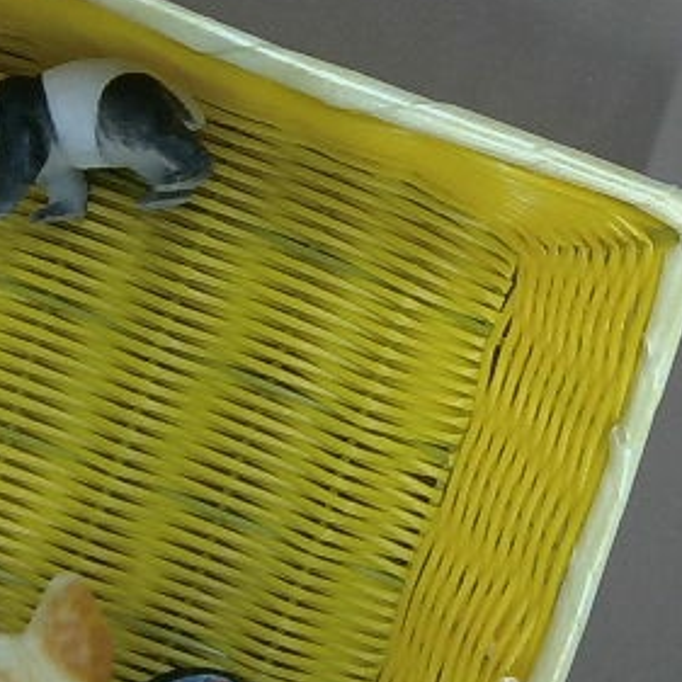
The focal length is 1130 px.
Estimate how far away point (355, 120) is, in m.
0.304
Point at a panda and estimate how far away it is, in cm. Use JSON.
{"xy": [95, 112], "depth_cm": 32.7}
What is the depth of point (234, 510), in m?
0.372
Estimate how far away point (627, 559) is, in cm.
38.6
